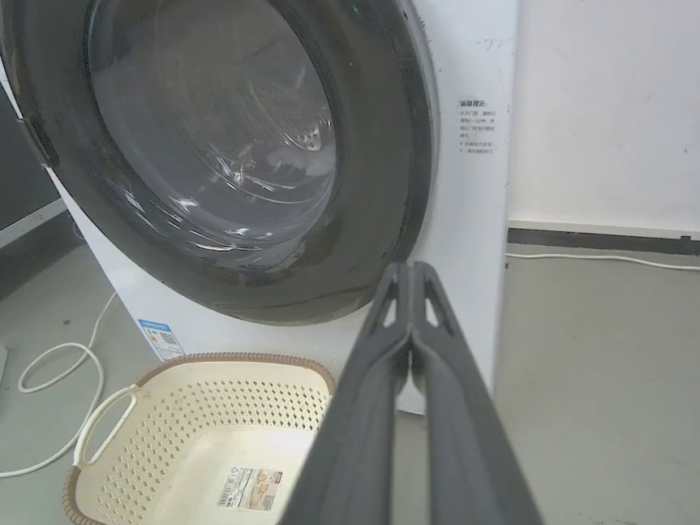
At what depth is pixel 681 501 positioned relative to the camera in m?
0.462

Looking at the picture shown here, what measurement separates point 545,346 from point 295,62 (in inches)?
24.69

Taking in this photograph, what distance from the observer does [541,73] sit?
2.417 ft

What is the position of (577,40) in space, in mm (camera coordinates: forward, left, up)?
(682, -426, 420)

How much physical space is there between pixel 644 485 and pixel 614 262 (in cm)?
52.0

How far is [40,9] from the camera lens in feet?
1.340

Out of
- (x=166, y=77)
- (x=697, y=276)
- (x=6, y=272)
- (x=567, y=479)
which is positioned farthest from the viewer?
(x=6, y=272)

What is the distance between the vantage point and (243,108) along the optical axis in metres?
0.449

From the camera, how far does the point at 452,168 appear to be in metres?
0.354

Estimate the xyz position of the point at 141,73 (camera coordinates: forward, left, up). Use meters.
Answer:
(0.462, 0.232, 0.211)

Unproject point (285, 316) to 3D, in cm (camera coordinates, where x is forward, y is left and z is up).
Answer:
(49.7, 7.7, -6.5)

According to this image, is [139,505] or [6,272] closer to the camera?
[139,505]

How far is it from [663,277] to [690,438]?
1.295 ft

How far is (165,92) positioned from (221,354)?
357mm

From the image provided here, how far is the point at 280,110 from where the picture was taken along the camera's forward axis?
1.413ft

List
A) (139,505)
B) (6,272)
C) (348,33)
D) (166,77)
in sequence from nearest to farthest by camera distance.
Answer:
(348,33) < (166,77) < (139,505) < (6,272)

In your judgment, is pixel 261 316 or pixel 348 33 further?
pixel 261 316

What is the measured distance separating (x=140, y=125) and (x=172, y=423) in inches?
17.06

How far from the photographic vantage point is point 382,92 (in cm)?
29.5

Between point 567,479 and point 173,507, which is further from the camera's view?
point 173,507

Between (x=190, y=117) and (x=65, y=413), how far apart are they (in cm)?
62.8

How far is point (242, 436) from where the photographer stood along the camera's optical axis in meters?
0.664

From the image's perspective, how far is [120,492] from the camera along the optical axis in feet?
1.804
